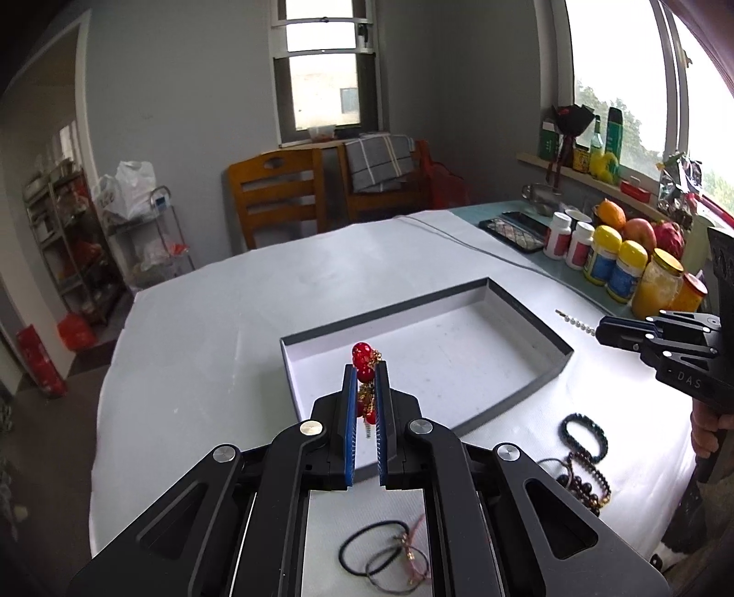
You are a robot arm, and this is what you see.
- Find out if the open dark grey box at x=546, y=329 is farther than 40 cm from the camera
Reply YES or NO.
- NO
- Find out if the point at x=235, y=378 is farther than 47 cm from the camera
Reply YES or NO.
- NO
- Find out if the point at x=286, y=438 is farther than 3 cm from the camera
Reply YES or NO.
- YES
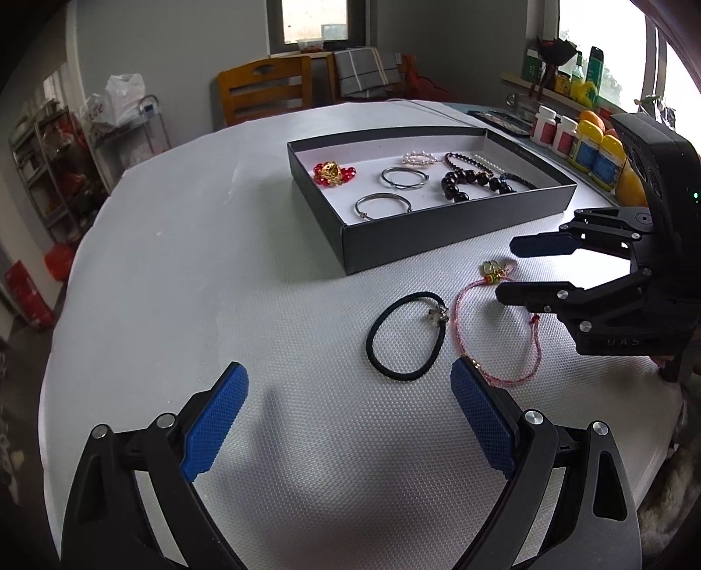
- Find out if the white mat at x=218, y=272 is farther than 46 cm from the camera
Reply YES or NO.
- NO
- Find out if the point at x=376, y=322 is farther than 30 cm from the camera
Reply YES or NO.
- NO
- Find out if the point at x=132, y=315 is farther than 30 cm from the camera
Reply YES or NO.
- NO
